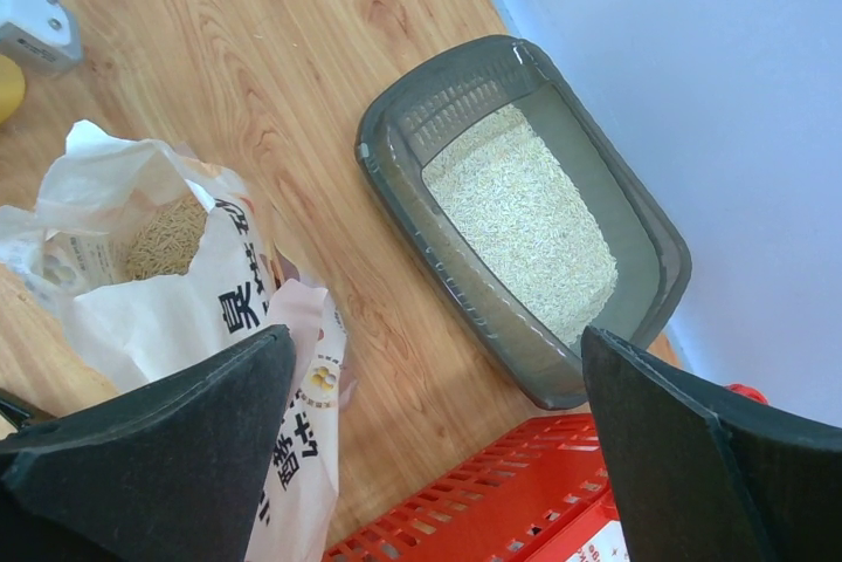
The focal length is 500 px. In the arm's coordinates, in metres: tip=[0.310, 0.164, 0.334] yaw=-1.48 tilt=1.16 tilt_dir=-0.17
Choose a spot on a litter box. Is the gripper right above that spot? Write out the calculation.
Litter box: pixel (491, 73)
Spot straight below the gripper: (252, 370)
Gap right in the picture ≈ 0.193 m
Gap up in the picture ≈ 0.291 m
Picture right, in the arm's axes = (cos(yaw), sin(yaw)) = (cos(-1.48), sin(-1.48)) = (0.091, -0.996)
Picture up, in the arm's axes = (-sin(yaw), cos(yaw)) = (0.996, 0.091)
Move = gap right × picture right + gap up × picture up = 0.193 × (0.091, -0.996) + 0.291 × (0.996, 0.091) = (0.307, -0.166) m
Goal = tip + move = (0.310, 0.164) + (0.307, -0.166) = (0.617, -0.002) m
Length of the move = √(0.307² + (-0.166)²) = 0.349 m
Lined up (within 0.02 m)? 0.349 ≥ 0.02, so no
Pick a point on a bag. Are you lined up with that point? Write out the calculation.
Bag: pixel (147, 324)
Spot straight below the gripper: (252, 370)
Gap right in the picture ≈ -0.074 m
Gap up in the picture ≈ 0.009 m
Picture right, in the arm's axes = (cos(yaw), sin(yaw)) = (cos(-1.48), sin(-1.48)) = (0.091, -0.996)
Picture up, in the arm's axes = (-sin(yaw), cos(yaw)) = (0.996, 0.091)
Move = gap right × picture right + gap up × picture up = -0.074 × (0.091, -0.996) + 0.009 × (0.996, 0.091) = (0.002, 0.075) m
Goal = tip + move = (0.310, 0.164) + (0.002, 0.075) = (0.312, 0.239) m
Length of the move = √(0.002² + 0.075²) = 0.075 m
Lined up (within 0.02 m)? 0.075 ≥ 0.02, so no
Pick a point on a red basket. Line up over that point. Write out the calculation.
Red basket: pixel (519, 506)
Spot straight below the gripper: (252, 370)
Gap right in the picture ≈ 0.154 m
Gap up in the picture ≈ -0.094 m
Picture right, in the arm's axes = (cos(yaw), sin(yaw)) = (cos(-1.48), sin(-1.48)) = (0.091, -0.996)
Picture up, in the arm's axes = (-sin(yaw), cos(yaw)) = (0.996, 0.091)
Move = gap right × picture right + gap up × picture up = 0.154 × (0.091, -0.996) + (-0.094) × (0.996, 0.091) = (-0.080, -0.162) m
Goal = tip + move = (0.310, 0.164) + (-0.080, -0.162) = (0.230, 0.002) m
Length of the move = √((-0.080)² + (-0.162)²) = 0.181 m
Lined up already (within 0.02 m)? 0.181 ≥ 0.02, so no
